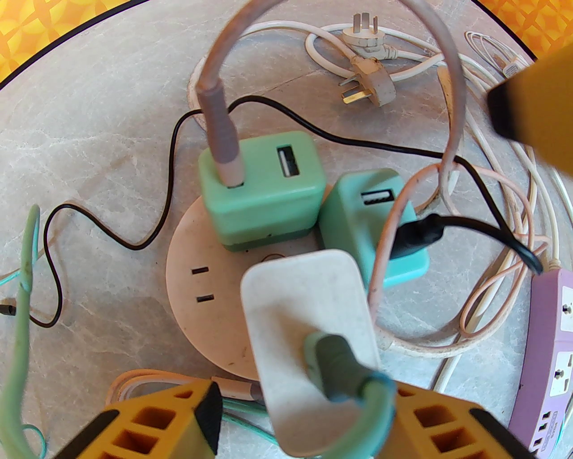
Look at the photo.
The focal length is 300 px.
Which direction should the green plug near <263, 197> be nudged, left or right, to bring it sideways toward the teal plug near <358, 224> in the picture? right
If you nudge a selection box from the loose white three-pin plug near <369, 85> to the green plug near <263, 197> on this image using arrow keys, do you press right or left? left
After rotating the image 180 degrees, would the loose white three-pin plug near <369, 85> be shown higher than the teal plug near <358, 224>? no
Viewed upside down, would the green plug near <263, 197> look higher in the photo than the loose white three-pin plug near <369, 85>? yes
To remove the round pale-pink socket disc near <192, 287> from the shot by discarding one half, right or left, which half goes? left
If the image were rotated by four quarter turns, would the round pale-pink socket disc near <192, 287> sit on the right or left? left
